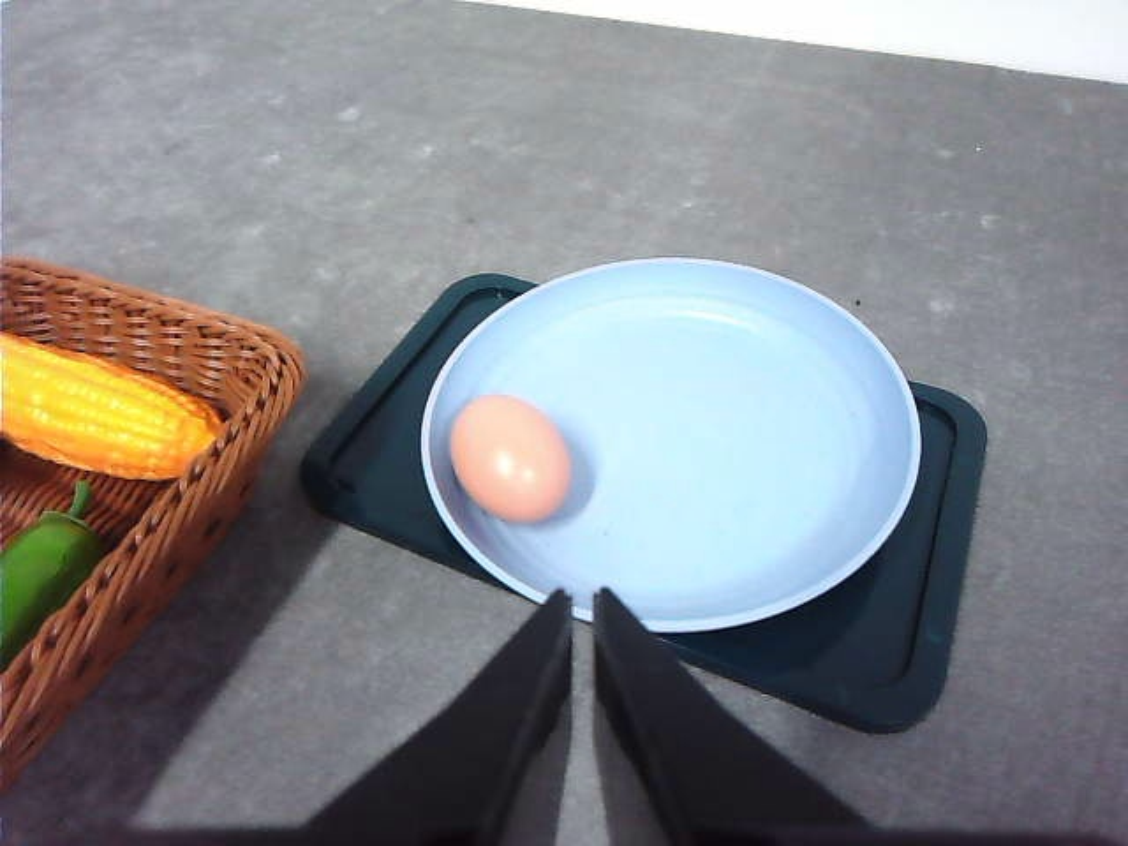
Quick check: the plate wider than 0.5 metres? (Y/N)
N
Where along the depth axis is the basket, counting from the camera?
0.264 metres
Looking at this photo, what's the depth of the plate?
0.349 metres
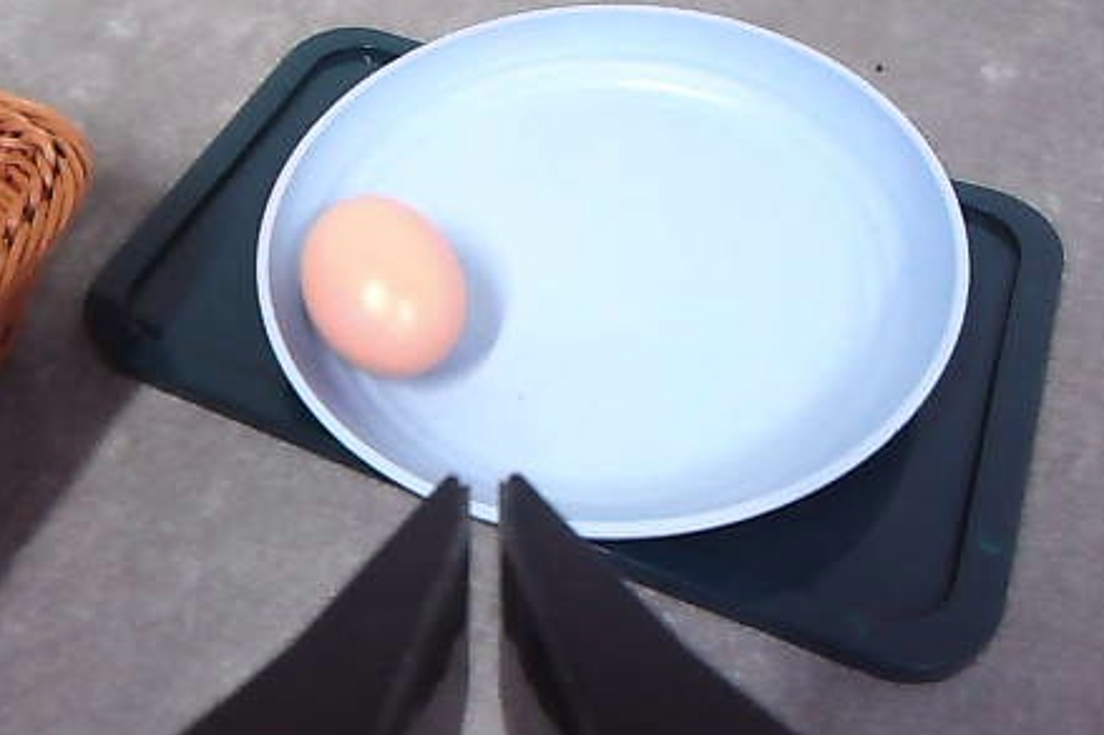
Where along the depth axis is the plate, counting from the camera?
0.349 metres
Looking at this photo, what's the depth of the black tray?
0.282 metres
